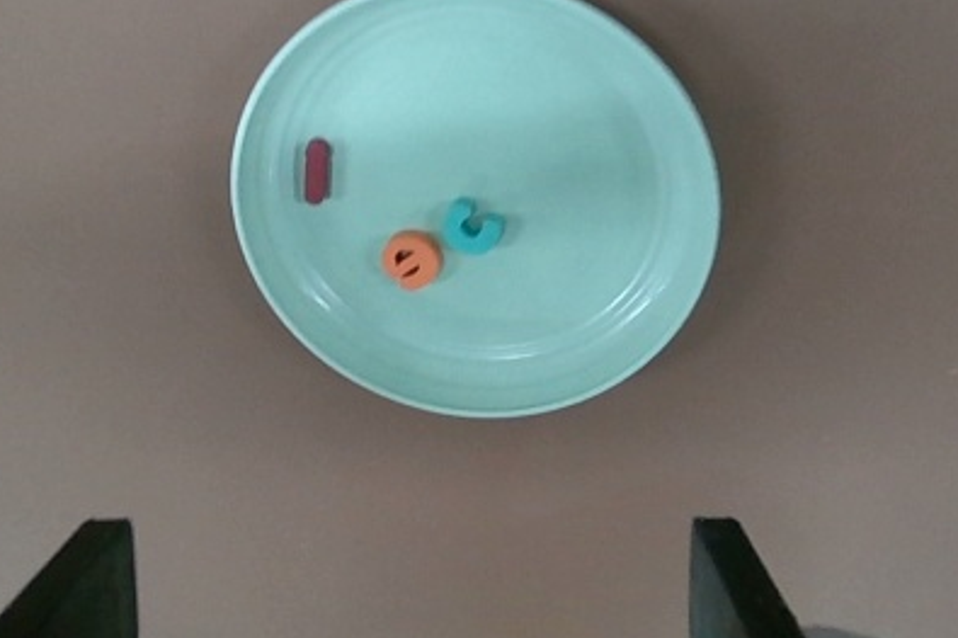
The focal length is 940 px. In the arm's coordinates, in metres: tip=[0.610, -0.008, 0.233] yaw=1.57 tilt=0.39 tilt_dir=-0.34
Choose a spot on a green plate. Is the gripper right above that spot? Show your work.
Green plate: pixel (588, 124)
Spot straight below the gripper: (527, 79)
Offset right in the image ≈ 0.025 m
Offset up in the image ≈ -0.018 m
Image right, in the arm's axes = (cos(yaw), sin(yaw)) = (cos(1.57), sin(1.57)) = (0.001, 1.000)
Image up, in the arm's axes = (-sin(yaw), cos(yaw)) = (-1.000, 0.001)
Move = offset right × image right + offset up × image up = 0.025 × (0.001, 1.000) + (-0.018) × (-1.000, 0.001) = (0.018, 0.025) m
Goal = tip + move = (0.610, -0.008) + (0.018, 0.025) = (0.628, 0.017) m
Length of the move = √(0.018² + 0.025²) = 0.031 m
Lined up (within 0.02 m)? 0.031 ≥ 0.02, so no
